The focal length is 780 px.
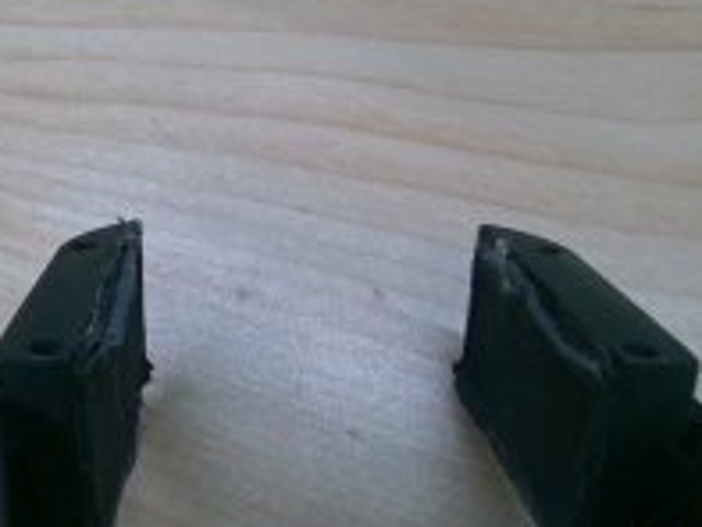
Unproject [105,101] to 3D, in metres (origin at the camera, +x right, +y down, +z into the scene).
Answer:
(-0.045, -0.030, 0.137)

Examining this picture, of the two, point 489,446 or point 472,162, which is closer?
point 489,446

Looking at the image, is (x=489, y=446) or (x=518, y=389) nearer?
(x=518, y=389)

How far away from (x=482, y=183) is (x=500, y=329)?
0.045 metres

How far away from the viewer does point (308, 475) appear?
0.342ft

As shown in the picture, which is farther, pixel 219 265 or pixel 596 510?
pixel 219 265

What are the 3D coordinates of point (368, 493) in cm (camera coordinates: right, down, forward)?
(0.2, 3.0, 10.4)

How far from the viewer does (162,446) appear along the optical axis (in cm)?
10.5

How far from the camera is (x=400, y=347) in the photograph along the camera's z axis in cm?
11.4

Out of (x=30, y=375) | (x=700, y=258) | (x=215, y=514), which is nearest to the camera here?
(x=30, y=375)

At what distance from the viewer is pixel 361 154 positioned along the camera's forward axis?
0.432 feet

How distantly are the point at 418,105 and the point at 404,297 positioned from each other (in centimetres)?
3.8

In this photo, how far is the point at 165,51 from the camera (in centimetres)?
14.3

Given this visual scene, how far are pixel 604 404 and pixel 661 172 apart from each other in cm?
7.0

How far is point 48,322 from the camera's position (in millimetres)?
73

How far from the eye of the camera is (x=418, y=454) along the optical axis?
0.350ft

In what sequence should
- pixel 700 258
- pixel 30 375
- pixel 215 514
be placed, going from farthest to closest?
pixel 700 258
pixel 215 514
pixel 30 375

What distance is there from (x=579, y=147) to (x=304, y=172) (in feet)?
0.149

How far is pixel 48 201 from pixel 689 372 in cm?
9.8

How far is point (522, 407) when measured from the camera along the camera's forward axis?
0.086m

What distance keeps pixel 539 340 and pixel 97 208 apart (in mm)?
76

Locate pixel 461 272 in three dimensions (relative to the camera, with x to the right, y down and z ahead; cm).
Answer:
(1.6, 0.1, 12.1)

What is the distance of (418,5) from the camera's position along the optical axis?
0.150 meters
